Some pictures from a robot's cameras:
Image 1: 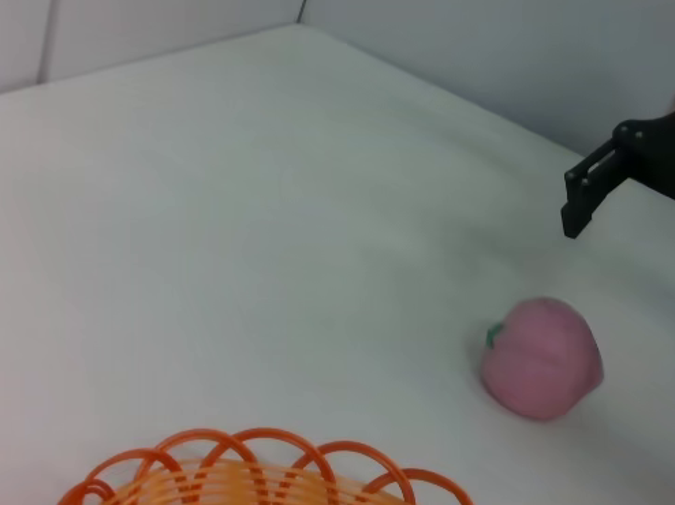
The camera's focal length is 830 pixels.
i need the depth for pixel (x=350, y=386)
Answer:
roughly 15.7 inches
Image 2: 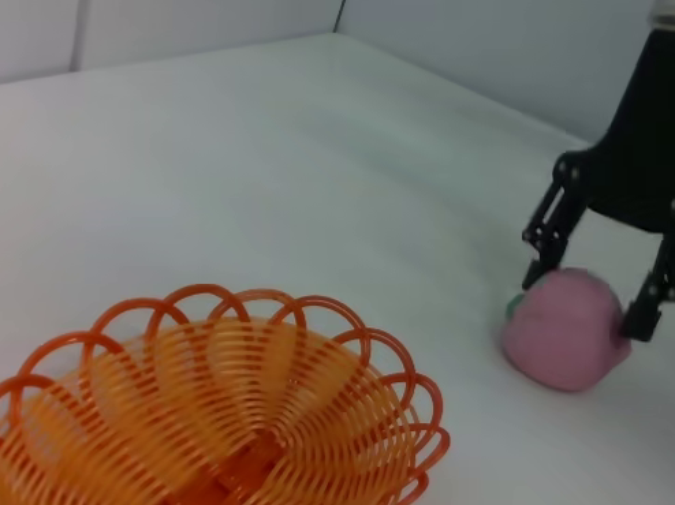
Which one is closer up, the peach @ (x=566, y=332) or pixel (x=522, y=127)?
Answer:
the peach @ (x=566, y=332)
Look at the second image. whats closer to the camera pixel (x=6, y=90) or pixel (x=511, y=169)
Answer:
pixel (x=6, y=90)
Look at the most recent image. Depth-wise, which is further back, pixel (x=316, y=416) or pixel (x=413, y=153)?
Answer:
pixel (x=413, y=153)
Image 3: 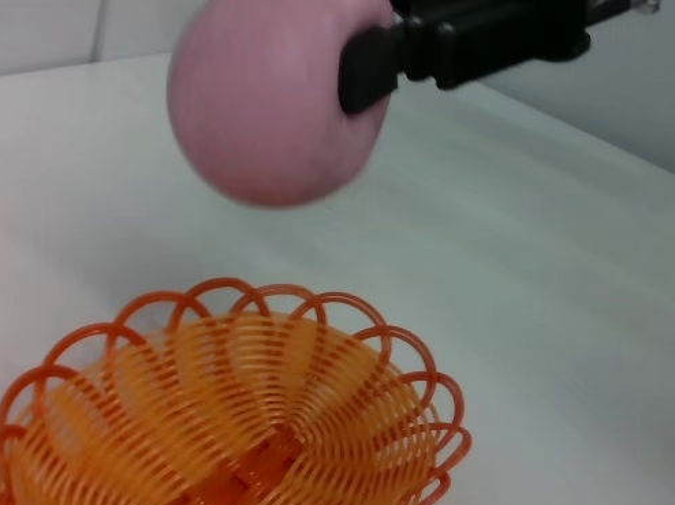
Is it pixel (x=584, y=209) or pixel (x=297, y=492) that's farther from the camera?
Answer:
pixel (x=584, y=209)
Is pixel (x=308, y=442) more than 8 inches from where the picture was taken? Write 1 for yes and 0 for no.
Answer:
1
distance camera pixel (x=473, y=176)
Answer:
roughly 24.0 inches
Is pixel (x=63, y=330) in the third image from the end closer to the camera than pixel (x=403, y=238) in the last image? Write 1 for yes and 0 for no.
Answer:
1
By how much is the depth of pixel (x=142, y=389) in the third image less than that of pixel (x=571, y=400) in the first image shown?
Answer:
5.9 inches
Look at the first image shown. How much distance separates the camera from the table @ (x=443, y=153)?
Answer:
roughly 27.3 inches
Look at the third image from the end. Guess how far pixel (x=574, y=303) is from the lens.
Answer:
roughly 21.5 inches
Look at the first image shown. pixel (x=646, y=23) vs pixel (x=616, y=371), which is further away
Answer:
pixel (x=646, y=23)
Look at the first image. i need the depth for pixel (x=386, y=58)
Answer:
roughly 33.6 inches
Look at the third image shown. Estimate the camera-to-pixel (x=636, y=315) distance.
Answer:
roughly 19.6 inches
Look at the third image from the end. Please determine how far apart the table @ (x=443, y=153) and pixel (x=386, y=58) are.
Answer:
roughly 8.0 inches
